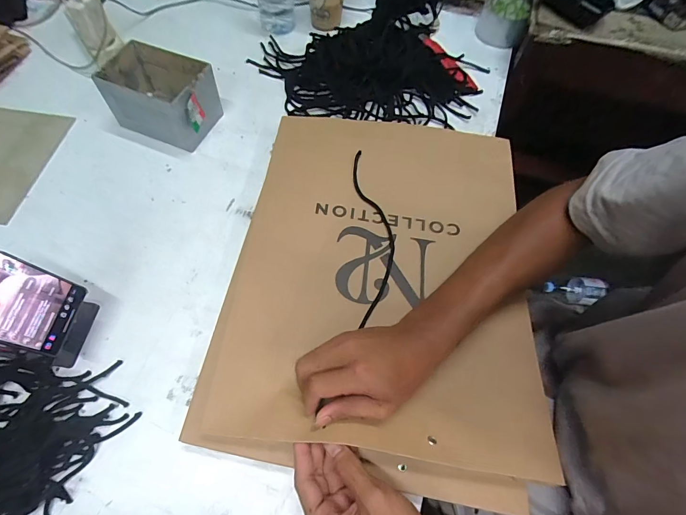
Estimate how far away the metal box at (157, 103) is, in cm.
51.5
